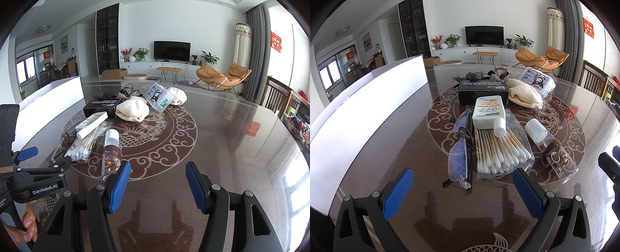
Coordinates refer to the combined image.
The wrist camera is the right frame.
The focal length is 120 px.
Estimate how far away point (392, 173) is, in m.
0.146
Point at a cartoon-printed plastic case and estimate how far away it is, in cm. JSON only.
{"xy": [536, 81], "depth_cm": 23.9}
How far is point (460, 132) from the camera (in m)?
0.154
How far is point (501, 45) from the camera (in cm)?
205.1
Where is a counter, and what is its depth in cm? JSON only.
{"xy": [391, 147], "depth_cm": 18.1}
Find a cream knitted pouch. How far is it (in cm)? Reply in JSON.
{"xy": [525, 95], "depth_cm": 20.0}
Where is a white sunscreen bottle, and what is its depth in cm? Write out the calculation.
Pixel: (489, 114)
Edges: (472, 117), (505, 116)
Span in the image = √((505 − 472)² + (117 − 116)²) = 33 px
Real span ≈ 4.8 cm
Depth = focal length × real span / span in the image = 120 × 4.8 / 33 = 17.5 cm
